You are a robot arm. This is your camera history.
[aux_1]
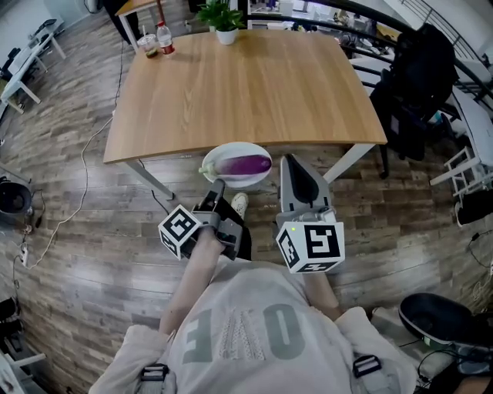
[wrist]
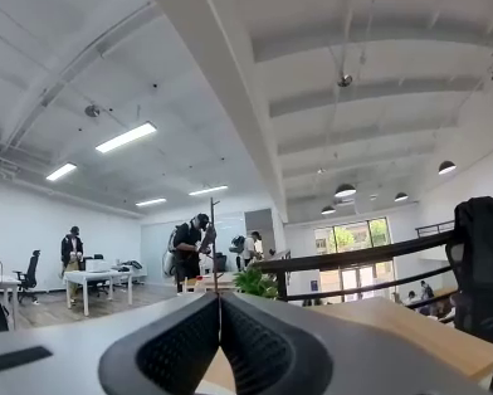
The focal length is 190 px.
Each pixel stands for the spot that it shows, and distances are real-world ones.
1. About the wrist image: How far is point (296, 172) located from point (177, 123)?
12.9 feet.
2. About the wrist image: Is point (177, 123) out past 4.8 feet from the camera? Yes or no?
Yes.
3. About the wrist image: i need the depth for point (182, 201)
21.4 feet.
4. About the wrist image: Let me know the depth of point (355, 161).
18.3 feet.
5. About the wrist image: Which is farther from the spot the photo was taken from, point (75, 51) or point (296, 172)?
Point (296, 172).
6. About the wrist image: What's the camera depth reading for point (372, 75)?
9.4 feet.
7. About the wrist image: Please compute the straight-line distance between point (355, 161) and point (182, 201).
19.2 feet.
